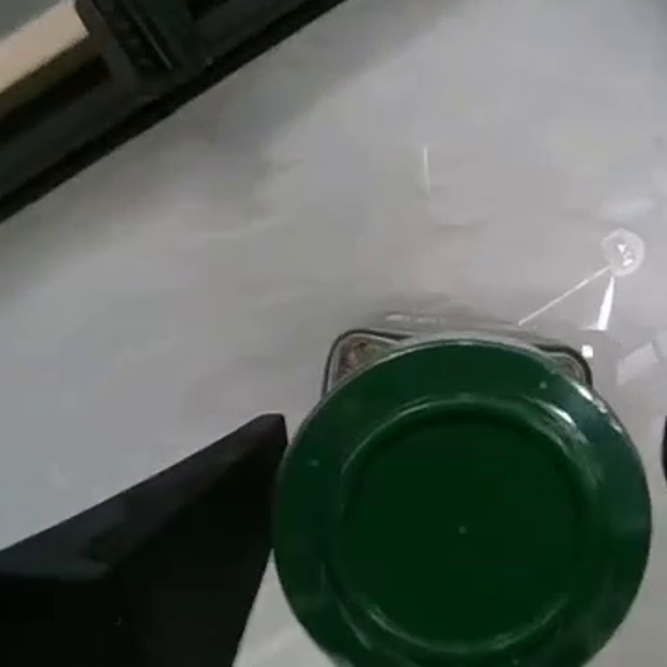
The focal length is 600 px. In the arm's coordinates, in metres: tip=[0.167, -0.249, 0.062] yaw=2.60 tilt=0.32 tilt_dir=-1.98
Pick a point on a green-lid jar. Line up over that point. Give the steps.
Green-lid jar: pixel (460, 501)
Where the gripper would land: (483, 438)
Error right in the picture: about -0.004 m
Error up in the picture: about 0.001 m
Picture right, in the arm's axes = (cos(yaw), sin(yaw)) = (cos(2.60), sin(2.60)) = (-0.857, 0.516)
Picture up, in the arm's axes = (-sin(yaw), cos(yaw)) = (-0.516, -0.857)
Move = error right * picture right + error up * picture up = -0.004 * (-0.857, 0.516) + 0.001 * (-0.516, -0.857) = (0.003, -0.003) m
New position = tip + move = (0.167, -0.249) + (0.003, -0.003) = (0.170, -0.252) m
Length of the move = sqrt(0.003^2 + (-0.003)^2) = 0.004 m
Lined up to begin with (within 0.02 m)? 0.004 < 0.02, so yes
